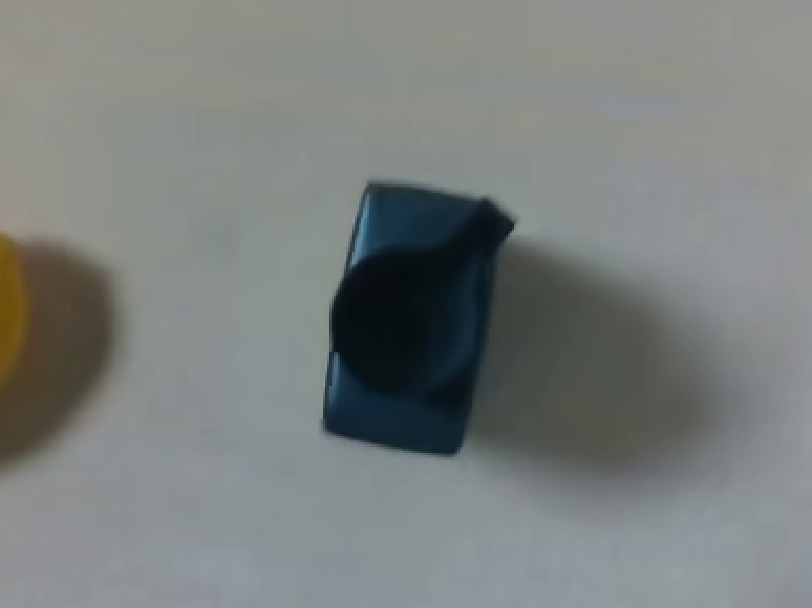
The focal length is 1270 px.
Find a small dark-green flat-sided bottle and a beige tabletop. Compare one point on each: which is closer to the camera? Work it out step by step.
Small dark-green flat-sided bottle: pixel (412, 317), depth ≈ 26.7 cm
Beige tabletop: pixel (708, 1), depth ≈ 40.3 cm
Depths: 26.7 < 40.3
Answer: small dark-green flat-sided bottle
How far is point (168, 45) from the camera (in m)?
0.41
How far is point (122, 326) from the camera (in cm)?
40.7
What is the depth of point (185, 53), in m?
0.41
